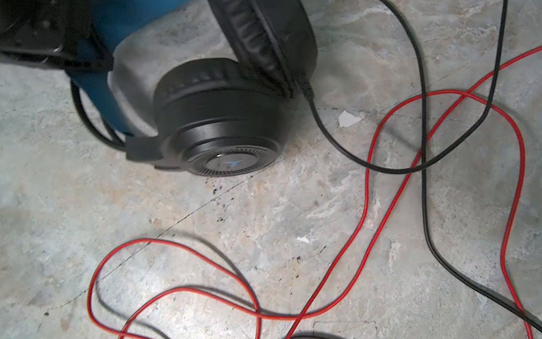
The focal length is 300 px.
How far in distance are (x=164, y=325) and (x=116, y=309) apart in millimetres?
51

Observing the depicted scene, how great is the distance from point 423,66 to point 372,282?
0.192 meters

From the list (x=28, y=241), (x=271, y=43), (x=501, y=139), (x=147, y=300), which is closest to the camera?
(x=271, y=43)

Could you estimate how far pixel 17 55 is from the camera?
251 millimetres

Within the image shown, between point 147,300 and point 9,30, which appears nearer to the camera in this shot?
point 9,30

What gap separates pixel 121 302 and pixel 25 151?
0.603ft

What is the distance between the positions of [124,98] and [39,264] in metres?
0.174

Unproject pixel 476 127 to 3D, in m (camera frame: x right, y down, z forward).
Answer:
(0.183, -0.035, 0.249)

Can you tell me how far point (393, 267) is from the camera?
0.246 m

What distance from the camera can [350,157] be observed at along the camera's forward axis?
0.884 feet

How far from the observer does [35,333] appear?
12.50 inches

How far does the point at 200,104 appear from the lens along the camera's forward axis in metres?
0.217

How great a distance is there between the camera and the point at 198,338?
10.90 inches

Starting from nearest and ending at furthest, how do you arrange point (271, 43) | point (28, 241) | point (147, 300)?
point (271, 43) → point (147, 300) → point (28, 241)

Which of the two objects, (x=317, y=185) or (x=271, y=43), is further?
(x=317, y=185)

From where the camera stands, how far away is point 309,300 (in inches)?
9.53

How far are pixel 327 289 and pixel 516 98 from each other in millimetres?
233

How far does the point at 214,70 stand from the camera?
0.218 meters

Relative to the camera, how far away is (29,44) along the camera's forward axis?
240 millimetres

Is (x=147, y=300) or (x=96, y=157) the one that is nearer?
(x=147, y=300)

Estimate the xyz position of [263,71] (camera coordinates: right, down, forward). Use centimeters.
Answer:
(-0.3, -6.5, 22.7)

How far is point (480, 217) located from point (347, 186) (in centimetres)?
11.8

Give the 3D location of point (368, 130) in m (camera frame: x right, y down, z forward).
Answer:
(0.092, -0.034, 0.276)
